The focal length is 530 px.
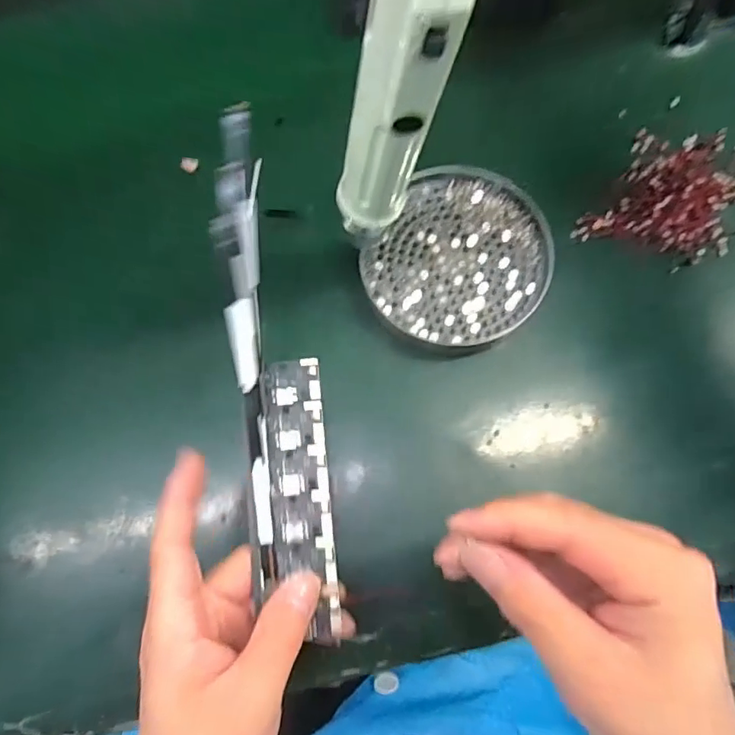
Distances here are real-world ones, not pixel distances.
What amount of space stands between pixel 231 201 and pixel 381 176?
70 millimetres

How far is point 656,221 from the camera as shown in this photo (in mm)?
365

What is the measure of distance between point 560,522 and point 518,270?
0.192m

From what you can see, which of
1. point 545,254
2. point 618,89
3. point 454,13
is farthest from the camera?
point 618,89

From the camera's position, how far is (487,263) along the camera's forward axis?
1.125 feet

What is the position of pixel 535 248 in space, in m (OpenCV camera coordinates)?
(0.101, -0.070, 0.346)

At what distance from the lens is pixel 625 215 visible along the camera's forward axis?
36.6 centimetres

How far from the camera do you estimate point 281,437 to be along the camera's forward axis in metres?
0.252

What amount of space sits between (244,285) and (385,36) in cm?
10.1

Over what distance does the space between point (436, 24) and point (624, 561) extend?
0.183 m

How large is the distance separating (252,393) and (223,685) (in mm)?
124

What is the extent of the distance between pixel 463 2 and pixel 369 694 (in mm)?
435

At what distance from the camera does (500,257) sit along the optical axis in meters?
0.345

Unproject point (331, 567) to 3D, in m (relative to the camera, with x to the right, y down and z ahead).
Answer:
(-0.018, 0.095, 0.236)

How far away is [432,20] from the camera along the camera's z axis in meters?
0.172

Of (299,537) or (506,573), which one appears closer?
(506,573)

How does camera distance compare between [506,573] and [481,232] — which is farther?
[481,232]

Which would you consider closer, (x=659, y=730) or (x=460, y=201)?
(x=659, y=730)

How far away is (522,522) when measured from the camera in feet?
0.628

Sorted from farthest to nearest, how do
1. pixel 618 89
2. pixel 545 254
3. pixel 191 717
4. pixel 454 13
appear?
pixel 618 89 → pixel 545 254 → pixel 191 717 → pixel 454 13

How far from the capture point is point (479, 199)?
35.6cm

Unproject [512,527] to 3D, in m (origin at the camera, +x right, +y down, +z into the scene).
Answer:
(0.052, 0.060, 0.192)

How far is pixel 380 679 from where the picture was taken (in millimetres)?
405
